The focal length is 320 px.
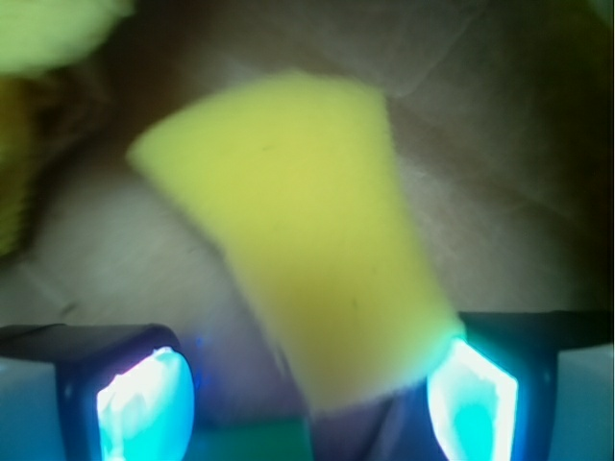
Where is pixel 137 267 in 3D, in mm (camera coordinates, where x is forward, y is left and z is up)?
(79, 39, -8)

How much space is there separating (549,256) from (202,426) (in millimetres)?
98

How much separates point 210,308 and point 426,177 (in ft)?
0.218

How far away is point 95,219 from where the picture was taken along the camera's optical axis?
0.079 metres

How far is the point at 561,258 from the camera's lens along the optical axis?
77 mm

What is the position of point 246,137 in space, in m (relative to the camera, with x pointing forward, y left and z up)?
(0.085, 0.012, 0.026)

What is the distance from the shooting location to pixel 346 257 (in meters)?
0.082

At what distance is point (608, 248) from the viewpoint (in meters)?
0.073

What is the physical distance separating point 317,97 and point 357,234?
1.55 inches

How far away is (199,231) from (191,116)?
32 millimetres

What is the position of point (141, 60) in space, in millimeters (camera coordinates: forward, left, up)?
(86, 43, 50)

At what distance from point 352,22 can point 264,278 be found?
0.070m

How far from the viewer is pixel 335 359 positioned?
0.079m

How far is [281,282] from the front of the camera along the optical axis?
80 millimetres

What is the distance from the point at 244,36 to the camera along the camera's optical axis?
0.086 metres

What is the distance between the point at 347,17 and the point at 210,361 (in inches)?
3.71

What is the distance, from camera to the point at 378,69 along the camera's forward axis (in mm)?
83

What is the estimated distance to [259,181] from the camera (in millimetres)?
83
